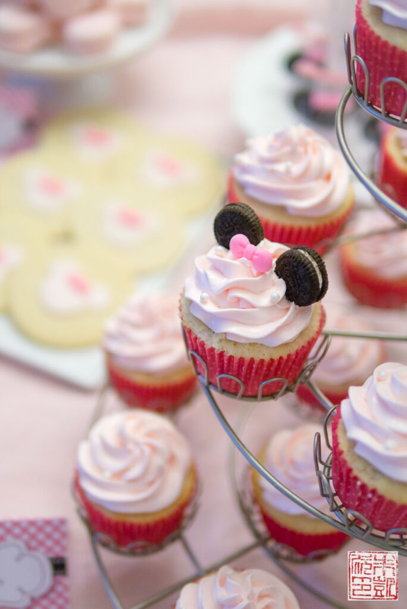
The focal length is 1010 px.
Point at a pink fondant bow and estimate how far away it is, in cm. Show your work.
Pixel: (251, 253)
Edges: (231, 238), (271, 267)
Size in the image = √((271 − 231)² + (267 − 238)²) = 49 px
Physical size ≈ 2.3 cm
Distance = focal length × physical size ÷ size in the image = 1010 × 2.3 ÷ 49 = 47.4 cm
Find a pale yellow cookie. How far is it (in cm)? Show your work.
Pixel: (68, 295)
Edges: (11, 315), (128, 273)
Size in the image = √((128 − 11)² + (315 − 273)²) = 124 px
Physical size ≈ 9.2 cm
Distance = focal length × physical size ÷ size in the image = 1010 × 9.2 ÷ 124 = 74.9 cm
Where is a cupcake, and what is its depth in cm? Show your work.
Pixel: (253, 305)
Edges: (251, 209), (253, 395)
Size in the image = √((253 − 251)² + (395 − 209)²) = 186 px
Physical size ≈ 8.8 cm
Distance = focal length × physical size ÷ size in the image = 1010 × 8.8 ÷ 186 = 47.8 cm
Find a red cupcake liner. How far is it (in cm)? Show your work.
Pixel: (250, 365)
Edges: (195, 363), (302, 366)
Size in the image = √((302 − 195)² + (366 − 363)²) = 107 px
Physical size ≈ 5.2 cm
Distance = focal length × physical size ÷ size in the image = 1010 × 5.2 ÷ 107 = 49.1 cm
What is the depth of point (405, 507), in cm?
43.4
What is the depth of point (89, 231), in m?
0.82
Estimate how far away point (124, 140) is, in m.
0.93
